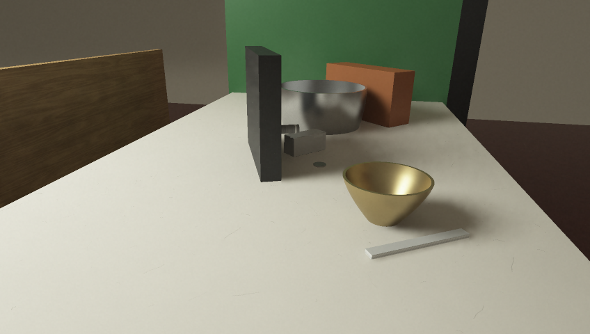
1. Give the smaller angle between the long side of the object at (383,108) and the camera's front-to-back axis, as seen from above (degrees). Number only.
36
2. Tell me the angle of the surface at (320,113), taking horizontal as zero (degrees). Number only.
84
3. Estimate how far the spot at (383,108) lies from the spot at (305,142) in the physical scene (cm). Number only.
26.9
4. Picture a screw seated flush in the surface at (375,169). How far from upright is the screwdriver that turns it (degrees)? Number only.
68
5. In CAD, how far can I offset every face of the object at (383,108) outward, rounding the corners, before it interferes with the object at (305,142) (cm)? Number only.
21.5
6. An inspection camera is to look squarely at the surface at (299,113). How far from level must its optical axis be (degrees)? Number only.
7
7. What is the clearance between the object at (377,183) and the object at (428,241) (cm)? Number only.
2.6
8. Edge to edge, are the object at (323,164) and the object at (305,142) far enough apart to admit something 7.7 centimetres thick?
nope
